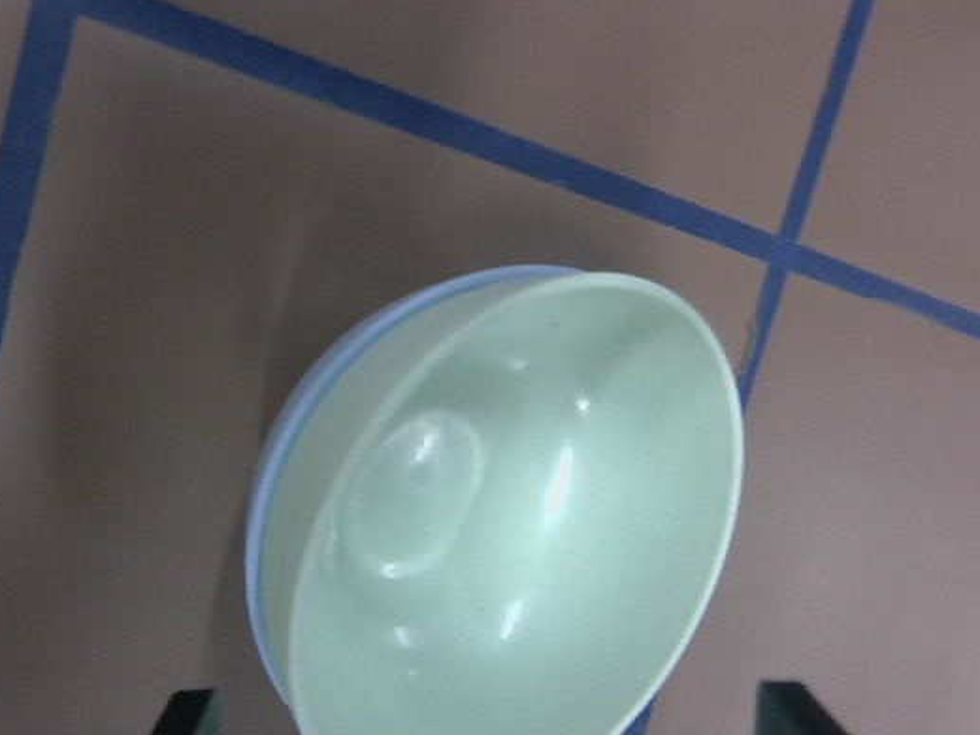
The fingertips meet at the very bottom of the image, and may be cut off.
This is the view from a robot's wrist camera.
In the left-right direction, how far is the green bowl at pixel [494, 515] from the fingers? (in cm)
1 centimeter to the right.

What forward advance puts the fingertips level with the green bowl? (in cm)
Approx. 11 centimeters.

